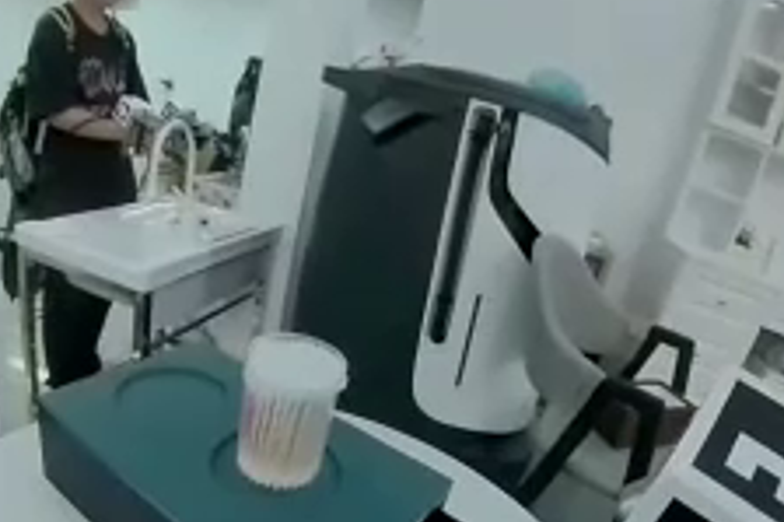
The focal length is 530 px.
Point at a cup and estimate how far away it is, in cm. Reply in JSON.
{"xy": [292, 383], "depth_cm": 28.5}
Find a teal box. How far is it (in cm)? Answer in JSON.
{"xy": [141, 446], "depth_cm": 30.9}
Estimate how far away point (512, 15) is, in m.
2.429
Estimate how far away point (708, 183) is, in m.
2.222
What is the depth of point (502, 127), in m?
1.150
